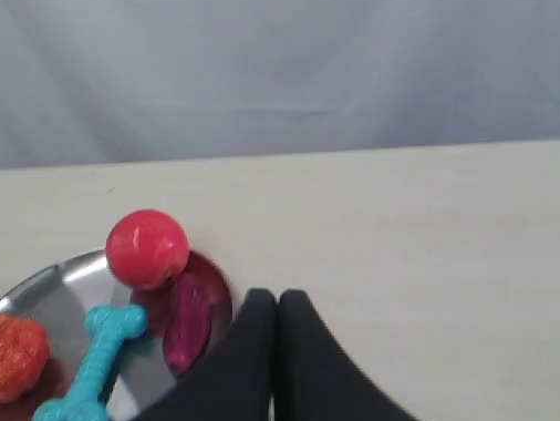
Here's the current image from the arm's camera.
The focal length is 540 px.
Point to the bone. If something is missing from the image, reply 'n/a'.
Answer: (92, 371)
how far away is the spot at (525, 346) from the camera in this shot
Give it in inches. Tell me briefly.
Answer: Close to 17.8 inches.
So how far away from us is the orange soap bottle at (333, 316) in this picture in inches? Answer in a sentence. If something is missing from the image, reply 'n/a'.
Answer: n/a
